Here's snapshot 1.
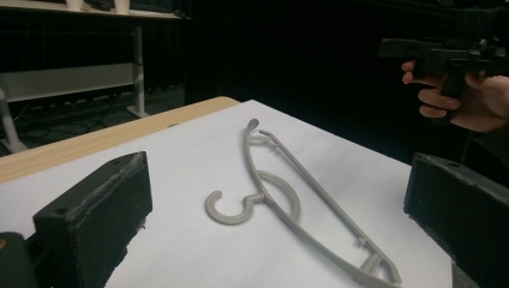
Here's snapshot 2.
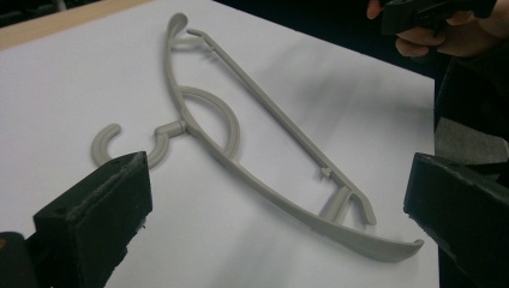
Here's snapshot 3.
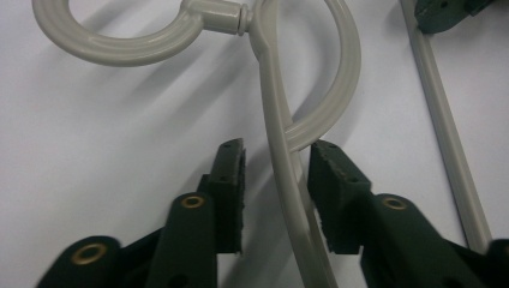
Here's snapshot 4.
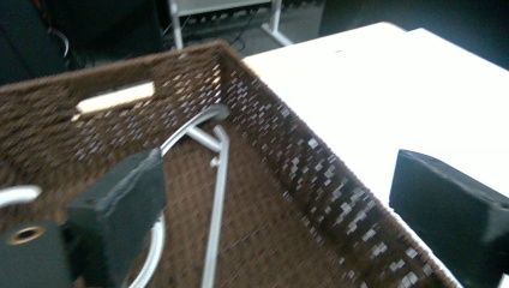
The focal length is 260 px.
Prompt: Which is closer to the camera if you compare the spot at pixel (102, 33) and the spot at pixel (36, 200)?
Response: spot at pixel (36, 200)

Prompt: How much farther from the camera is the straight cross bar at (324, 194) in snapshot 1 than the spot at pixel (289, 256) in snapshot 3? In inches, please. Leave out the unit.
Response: 12.4

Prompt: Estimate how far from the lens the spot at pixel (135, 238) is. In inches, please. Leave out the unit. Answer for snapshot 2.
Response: 7.5

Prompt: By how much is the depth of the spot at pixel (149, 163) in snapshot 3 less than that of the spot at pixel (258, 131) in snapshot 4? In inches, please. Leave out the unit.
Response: 8.0

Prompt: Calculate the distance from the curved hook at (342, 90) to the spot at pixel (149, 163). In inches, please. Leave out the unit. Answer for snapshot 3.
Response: 3.5

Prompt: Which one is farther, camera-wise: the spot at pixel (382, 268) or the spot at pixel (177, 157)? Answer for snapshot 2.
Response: spot at pixel (177, 157)

